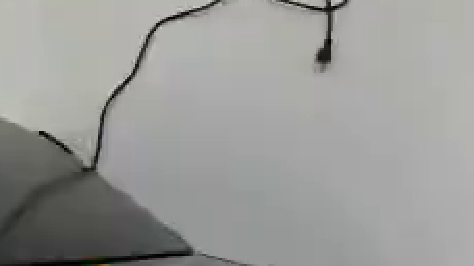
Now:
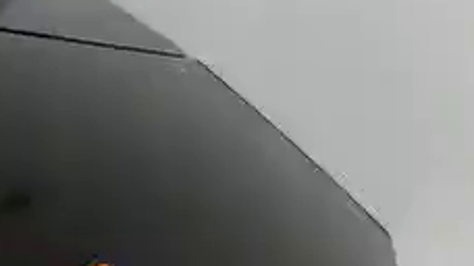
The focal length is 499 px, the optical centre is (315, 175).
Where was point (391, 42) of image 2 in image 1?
[378, 243]
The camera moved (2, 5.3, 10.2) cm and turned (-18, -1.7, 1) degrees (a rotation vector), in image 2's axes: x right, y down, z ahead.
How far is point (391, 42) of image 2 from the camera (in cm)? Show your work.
In image 1: (378, 243)
Lens distortion: small
Without the rotation = (378, 243) rotated by (18, 1.7, -1) degrees = (394, 84)
Parallax in y = 84 - 42 = 42 px
Pixels from centre = 84 - 175 = -91 px
Depth = (focal length · move down - pixels from centre · move ahead) / parallax = (499 · 5.3 - (-91) · 10.2) / 42 = (2644.7 - (-928.2)) / 42 = 3572.9 / 42 = 85.1 cm
